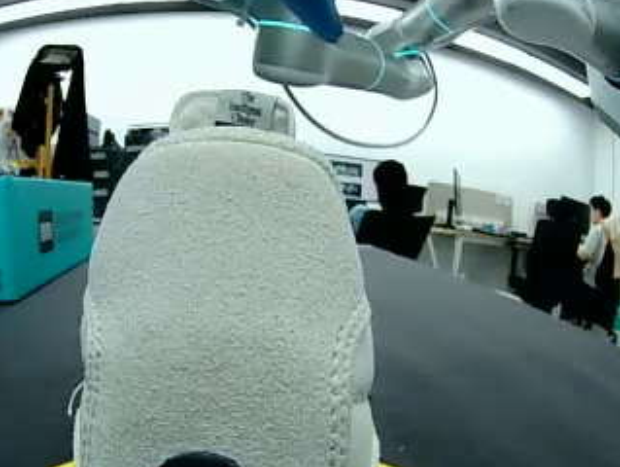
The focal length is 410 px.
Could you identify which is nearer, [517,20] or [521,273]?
[517,20]

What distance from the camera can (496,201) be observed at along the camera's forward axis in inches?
146.91

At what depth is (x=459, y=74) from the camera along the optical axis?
365.3cm

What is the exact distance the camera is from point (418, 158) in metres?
3.554

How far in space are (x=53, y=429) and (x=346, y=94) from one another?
11.502 ft

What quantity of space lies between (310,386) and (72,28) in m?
3.859

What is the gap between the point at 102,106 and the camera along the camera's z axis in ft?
9.539

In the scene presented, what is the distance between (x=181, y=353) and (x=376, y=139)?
3.527 m

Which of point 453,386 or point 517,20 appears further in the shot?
point 517,20

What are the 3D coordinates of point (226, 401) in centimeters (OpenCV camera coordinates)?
(-1.3, 2.7, 6.2)

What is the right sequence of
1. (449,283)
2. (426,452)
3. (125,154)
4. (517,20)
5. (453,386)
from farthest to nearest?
(125,154) → (449,283) → (517,20) → (453,386) → (426,452)

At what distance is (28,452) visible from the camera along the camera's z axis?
0.428ft

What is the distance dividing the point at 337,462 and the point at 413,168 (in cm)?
364.8

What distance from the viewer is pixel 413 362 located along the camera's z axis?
11.49 inches

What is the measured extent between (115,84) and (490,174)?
343.9 centimetres

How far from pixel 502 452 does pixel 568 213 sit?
10.798 feet

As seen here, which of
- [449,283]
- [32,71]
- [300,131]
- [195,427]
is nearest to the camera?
[195,427]

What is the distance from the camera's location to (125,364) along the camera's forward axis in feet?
0.205

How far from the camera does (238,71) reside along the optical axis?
317.3 centimetres

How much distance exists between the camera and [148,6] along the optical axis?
2946 mm

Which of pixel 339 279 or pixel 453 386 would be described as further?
pixel 453 386

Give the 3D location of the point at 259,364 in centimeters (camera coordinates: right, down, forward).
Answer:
(-0.8, 2.2, 6.5)

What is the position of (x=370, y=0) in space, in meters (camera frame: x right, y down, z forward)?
(0.582, -1.941, 3.022)
